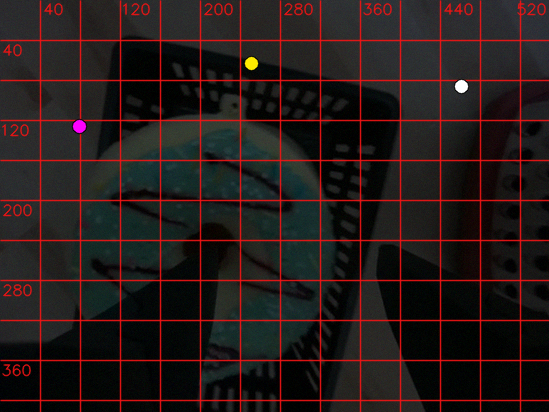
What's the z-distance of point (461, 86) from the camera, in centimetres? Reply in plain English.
Its depth is about 20.0 centimetres.
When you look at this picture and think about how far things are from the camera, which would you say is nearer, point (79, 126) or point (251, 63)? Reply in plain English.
The closer one is point (251, 63).
